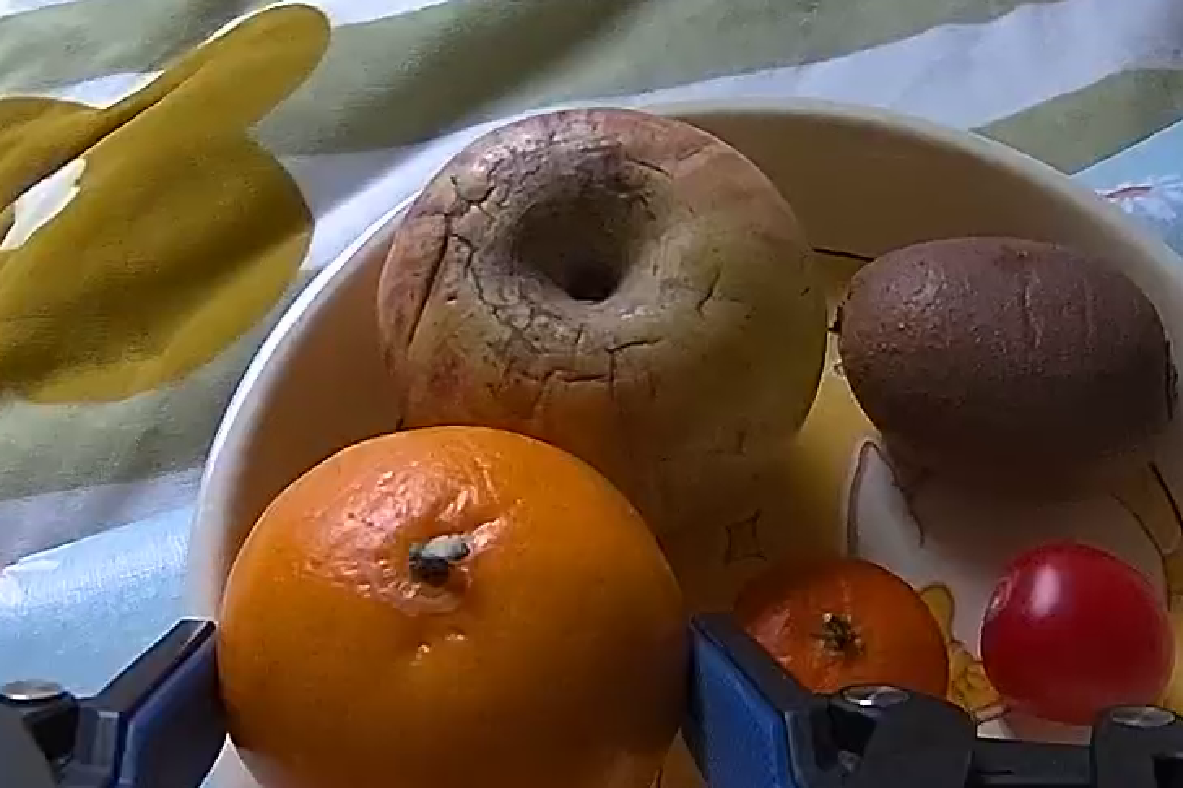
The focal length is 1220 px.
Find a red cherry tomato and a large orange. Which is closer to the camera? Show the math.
Red cherry tomato: pixel (1074, 632), depth ≈ 17.3 cm
Large orange: pixel (452, 624), depth ≈ 12.6 cm
Depths: 12.6 < 17.3
Answer: large orange
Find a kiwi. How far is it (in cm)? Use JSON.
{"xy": [1003, 361], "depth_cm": 19.5}
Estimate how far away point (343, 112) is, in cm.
53.4
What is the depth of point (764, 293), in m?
0.179
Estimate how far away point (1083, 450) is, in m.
0.193
